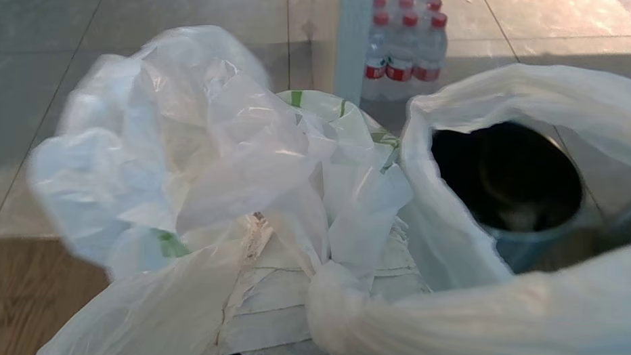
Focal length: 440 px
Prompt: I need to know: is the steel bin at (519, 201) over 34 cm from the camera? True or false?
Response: True

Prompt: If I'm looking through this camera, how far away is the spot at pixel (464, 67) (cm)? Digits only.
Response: 120.7

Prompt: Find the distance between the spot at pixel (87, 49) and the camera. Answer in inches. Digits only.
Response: 47.8

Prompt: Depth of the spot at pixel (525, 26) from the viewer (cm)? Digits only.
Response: 133.8

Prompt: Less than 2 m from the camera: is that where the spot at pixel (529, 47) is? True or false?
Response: True

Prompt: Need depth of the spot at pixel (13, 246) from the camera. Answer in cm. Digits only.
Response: 81.3

